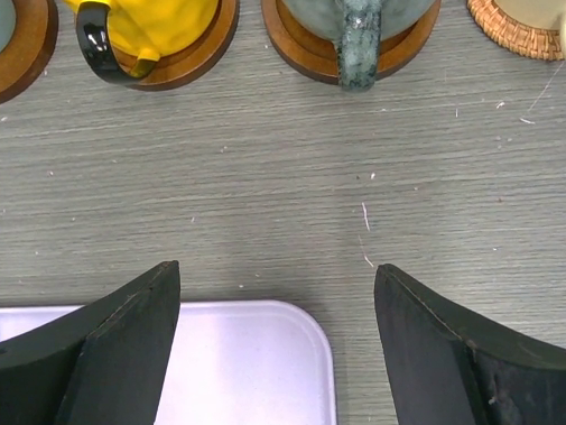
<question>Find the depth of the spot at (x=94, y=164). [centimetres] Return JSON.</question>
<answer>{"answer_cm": 28.6}</answer>
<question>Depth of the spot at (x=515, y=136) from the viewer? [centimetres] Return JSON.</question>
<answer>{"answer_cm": 25.8}</answer>
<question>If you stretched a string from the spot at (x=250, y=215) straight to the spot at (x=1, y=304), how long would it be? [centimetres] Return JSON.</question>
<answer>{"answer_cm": 17.3}</answer>
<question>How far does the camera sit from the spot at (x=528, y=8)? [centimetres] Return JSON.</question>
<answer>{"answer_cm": 24.5}</answer>
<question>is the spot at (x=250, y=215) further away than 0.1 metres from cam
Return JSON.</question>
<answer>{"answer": true}</answer>
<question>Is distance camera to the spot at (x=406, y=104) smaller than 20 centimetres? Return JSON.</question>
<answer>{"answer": false}</answer>
